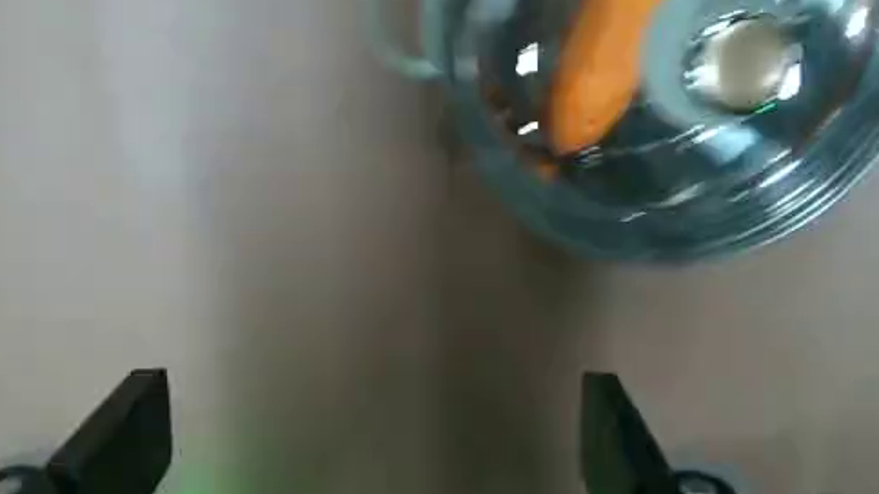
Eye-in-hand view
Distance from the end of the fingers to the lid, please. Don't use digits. eight inches
